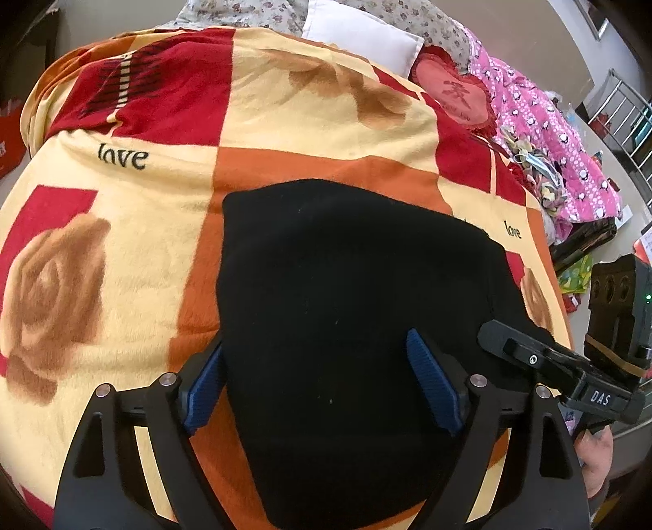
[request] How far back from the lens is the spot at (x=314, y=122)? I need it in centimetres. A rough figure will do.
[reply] 22
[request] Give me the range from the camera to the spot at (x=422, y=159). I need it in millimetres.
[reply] 266
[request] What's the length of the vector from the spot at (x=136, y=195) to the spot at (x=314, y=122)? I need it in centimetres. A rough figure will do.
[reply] 18
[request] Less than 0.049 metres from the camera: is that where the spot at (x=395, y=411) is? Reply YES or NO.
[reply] NO.
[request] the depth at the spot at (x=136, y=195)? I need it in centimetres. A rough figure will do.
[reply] 13
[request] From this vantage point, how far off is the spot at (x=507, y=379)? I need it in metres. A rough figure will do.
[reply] 0.11
